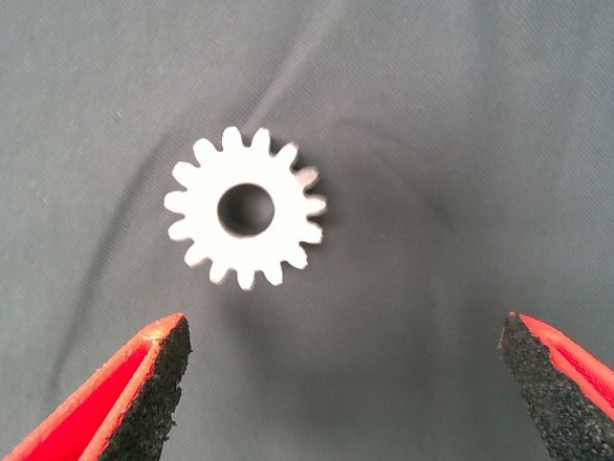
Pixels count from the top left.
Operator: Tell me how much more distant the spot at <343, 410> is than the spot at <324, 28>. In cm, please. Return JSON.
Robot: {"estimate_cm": 2}
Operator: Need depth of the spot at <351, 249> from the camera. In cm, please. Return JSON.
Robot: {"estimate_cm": 13}
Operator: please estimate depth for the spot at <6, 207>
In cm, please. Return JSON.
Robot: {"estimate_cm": 13}
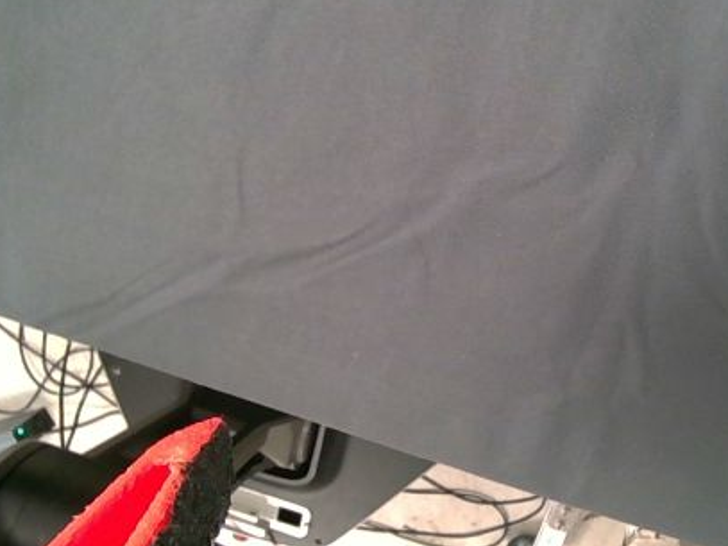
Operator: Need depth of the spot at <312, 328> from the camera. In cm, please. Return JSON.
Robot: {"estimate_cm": 30}
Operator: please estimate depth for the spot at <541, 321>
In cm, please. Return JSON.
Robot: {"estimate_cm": 27}
